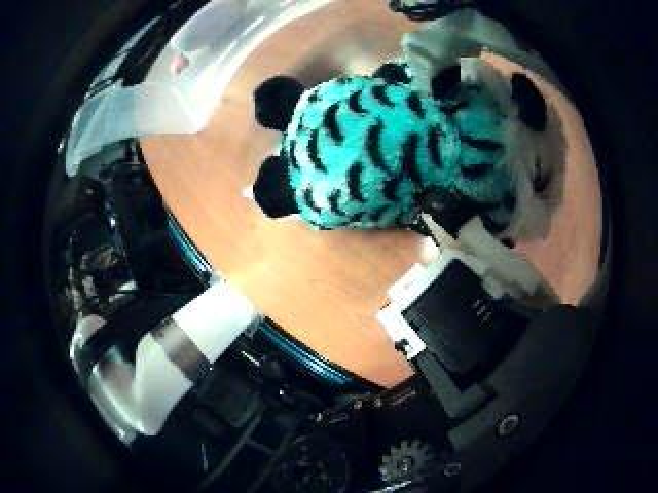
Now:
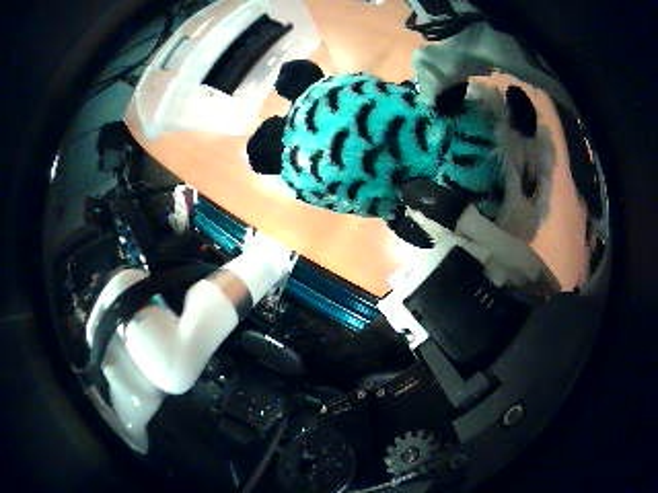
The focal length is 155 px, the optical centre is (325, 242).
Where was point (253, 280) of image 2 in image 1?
[208, 341]
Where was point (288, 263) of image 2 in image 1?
[258, 311]
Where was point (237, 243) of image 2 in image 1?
[208, 268]
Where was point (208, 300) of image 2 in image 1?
[157, 365]
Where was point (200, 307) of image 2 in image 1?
[150, 369]
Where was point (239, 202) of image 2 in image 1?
[196, 229]
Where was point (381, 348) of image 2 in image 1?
hidden
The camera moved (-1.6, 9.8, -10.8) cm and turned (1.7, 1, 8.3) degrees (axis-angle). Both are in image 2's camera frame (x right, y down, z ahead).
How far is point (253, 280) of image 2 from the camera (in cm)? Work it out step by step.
In image 1: (208, 341)
Lens distortion: too large to triangulate
Depth ≈ 25.7 cm
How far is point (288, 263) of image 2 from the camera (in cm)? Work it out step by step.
In image 1: (258, 311)
Lens distortion: too large to triangulate
Depth ≈ 34.7 cm
